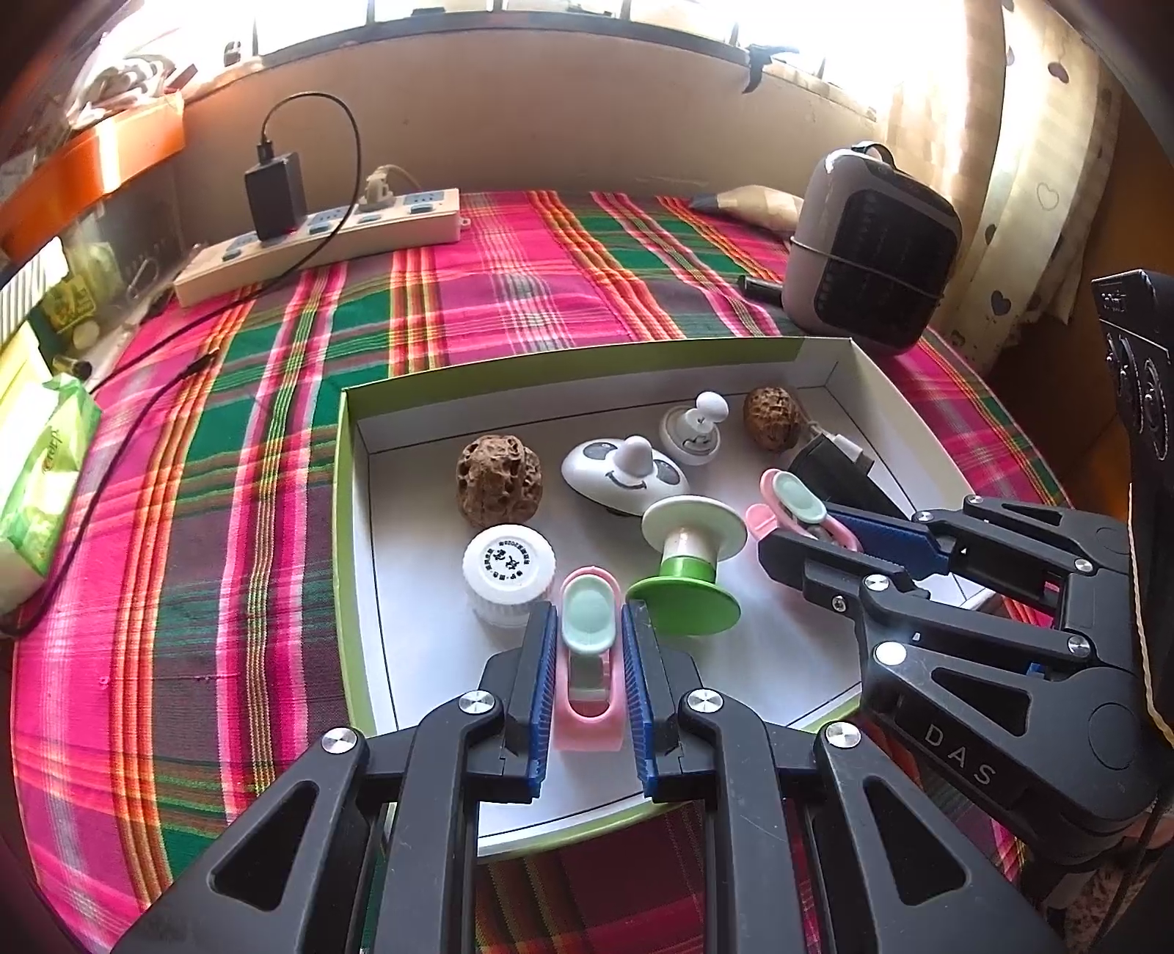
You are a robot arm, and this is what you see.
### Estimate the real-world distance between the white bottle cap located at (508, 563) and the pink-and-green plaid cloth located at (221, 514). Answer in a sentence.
Going straight from the white bottle cap to the pink-and-green plaid cloth covers 13.1 cm.

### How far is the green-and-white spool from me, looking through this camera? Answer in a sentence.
Along the camera's viewing axis, the green-and-white spool is 12.4 cm out.

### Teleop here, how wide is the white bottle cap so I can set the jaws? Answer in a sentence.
To grasp the white bottle cap, the gripper must open about 2.6 cm.

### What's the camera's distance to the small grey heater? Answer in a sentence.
The small grey heater is at a depth of 20.2 cm.

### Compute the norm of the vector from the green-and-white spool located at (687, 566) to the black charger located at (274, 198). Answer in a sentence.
The Euclidean distance from the green-and-white spool to the black charger measures 37.6 cm.

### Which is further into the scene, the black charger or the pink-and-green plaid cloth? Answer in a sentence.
In this photo, of the black charger and the pink-and-green plaid cloth, the more distant one is the black charger.

